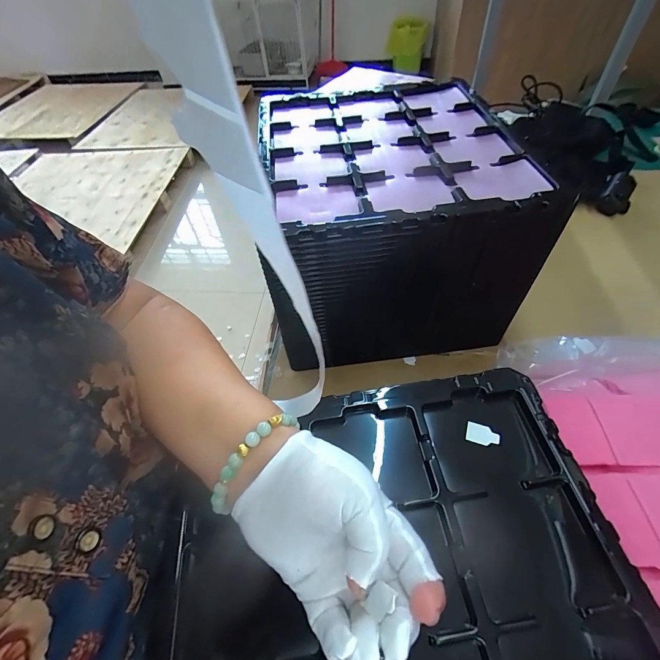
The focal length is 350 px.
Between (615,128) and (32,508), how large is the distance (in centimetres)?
118.4

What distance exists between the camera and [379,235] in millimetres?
346

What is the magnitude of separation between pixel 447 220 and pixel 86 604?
1.239 feet

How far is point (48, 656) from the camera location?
16.4 centimetres

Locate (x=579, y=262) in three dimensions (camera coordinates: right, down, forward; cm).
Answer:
(39.0, -10.5, 53.5)

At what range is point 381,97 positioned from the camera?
543 mm

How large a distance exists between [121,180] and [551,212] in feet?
7.804

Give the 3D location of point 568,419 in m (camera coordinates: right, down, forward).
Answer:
(0.244, 0.092, 0.356)

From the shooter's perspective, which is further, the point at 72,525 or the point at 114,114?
the point at 114,114

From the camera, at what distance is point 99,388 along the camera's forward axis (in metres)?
0.222

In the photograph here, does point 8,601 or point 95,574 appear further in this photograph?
point 95,574

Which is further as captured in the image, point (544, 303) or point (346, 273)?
point (544, 303)

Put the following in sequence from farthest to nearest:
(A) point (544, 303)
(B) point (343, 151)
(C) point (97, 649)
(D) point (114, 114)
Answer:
(D) point (114, 114) → (A) point (544, 303) → (B) point (343, 151) → (C) point (97, 649)

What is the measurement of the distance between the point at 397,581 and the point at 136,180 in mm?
2443

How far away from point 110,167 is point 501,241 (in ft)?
8.397

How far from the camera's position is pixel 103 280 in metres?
0.262

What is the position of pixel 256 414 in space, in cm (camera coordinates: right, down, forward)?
(-4.9, 5.5, 23.3)

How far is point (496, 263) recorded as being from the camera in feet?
1.274

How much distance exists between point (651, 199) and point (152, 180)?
90.50 inches

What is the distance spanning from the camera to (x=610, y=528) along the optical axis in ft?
0.837

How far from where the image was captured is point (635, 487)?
30.8cm

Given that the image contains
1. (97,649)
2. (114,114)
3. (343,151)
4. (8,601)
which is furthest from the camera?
(114,114)

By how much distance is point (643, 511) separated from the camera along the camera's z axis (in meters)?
0.297
